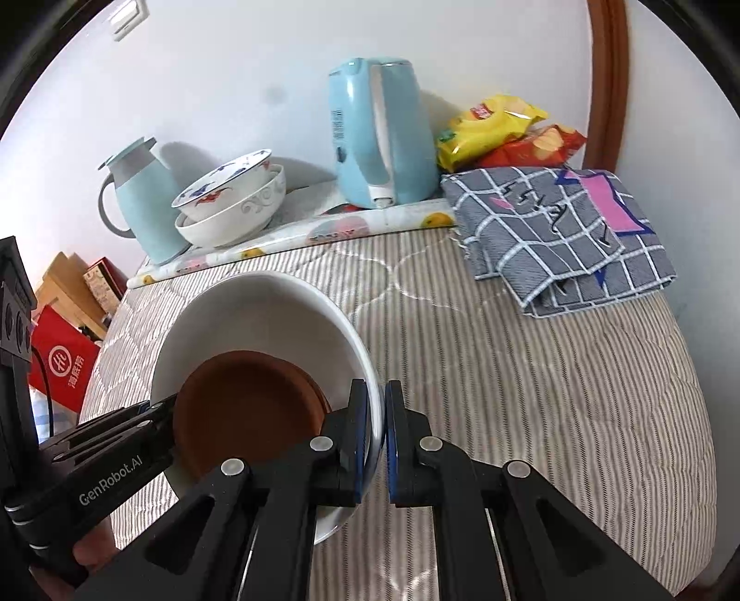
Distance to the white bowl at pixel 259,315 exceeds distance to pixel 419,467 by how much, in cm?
6.7 centimeters

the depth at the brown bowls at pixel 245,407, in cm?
11.3 centimeters

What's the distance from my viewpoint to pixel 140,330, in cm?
34.6 centimeters

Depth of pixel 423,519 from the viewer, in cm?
16.6 centimeters

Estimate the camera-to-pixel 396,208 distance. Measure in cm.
32.7 centimeters

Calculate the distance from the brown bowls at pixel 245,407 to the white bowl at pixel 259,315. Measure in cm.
4.9 centimeters

